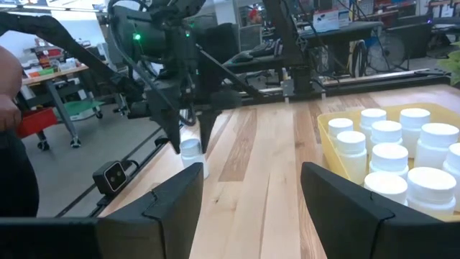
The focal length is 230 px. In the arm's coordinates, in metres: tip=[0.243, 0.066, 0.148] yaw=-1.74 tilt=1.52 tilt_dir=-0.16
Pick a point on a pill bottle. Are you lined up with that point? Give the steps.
Pill bottle: at (432, 183)
Where the gripper would land if lowered vertically: below the image
Error right in the image ≈ 0.164 m
Error up in the image ≈ 0.085 m
Image right, in the arm's axes = (cos(yaw), sin(yaw)) = (cos(-1.74), sin(-1.74)) = (-0.168, -0.986)
Image up, in the arm's axes = (-sin(yaw), cos(yaw)) = (0.986, -0.168)
Move = error right × image right + error up × image up = 0.164 × (-0.168, -0.986) + 0.085 × (0.986, -0.168) = (0.056, -0.176) m
Goal = tip + move = (0.243, 0.066) + (0.056, -0.176) = (0.299, -0.110) m
Length of the move = √(0.056² + (-0.176)²) = 0.185 m
Lined up (within 0.02 m)? 0.185 ≥ 0.02, so no
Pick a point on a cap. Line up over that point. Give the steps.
Cap: at (414, 116)
Where the gripper would land if lowered vertically: below the image
Error right in the image ≈ 0.246 m
Error up in the image ≈ 0.227 m
Image right, in the arm's axes = (cos(yaw), sin(yaw)) = (cos(-1.74), sin(-1.74)) = (-0.168, -0.986)
Image up, in the arm's axes = (-sin(yaw), cos(yaw)) = (0.986, -0.168)
Move = error right × image right + error up × image up = 0.246 × (-0.168, -0.986) + 0.227 × (0.986, -0.168) = (0.182, -0.281) m
Goal = tip + move = (0.243, 0.066) + (0.182, -0.281) = (0.425, -0.215) m
Length of the move = √(0.182² + (-0.281)²) = 0.335 m
Lined up before moving (within 0.02 m)? 0.335 ≥ 0.02, so no
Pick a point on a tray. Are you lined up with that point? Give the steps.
Tray: at (443, 115)
Where the gripper would land if lowered vertically: below the image
Error right in the image ≈ 0.306 m
Error up in the image ≈ 0.247 m
Image right, in the arm's axes = (cos(yaw), sin(yaw)) = (cos(-1.74), sin(-1.74)) = (-0.168, -0.986)
Image up, in the arm's axes = (-sin(yaw), cos(yaw)) = (0.986, -0.168)
Move = error right × image right + error up × image up = 0.306 × (-0.168, -0.986) + 0.247 × (0.986, -0.168) = (0.192, -0.343) m
Goal = tip + move = (0.243, 0.066) + (0.192, -0.343) = (0.435, -0.277) m
Length of the move = √(0.192² + (-0.343)²) = 0.393 m
Lined up (within 0.02 m)? 0.393 ≥ 0.02, so no
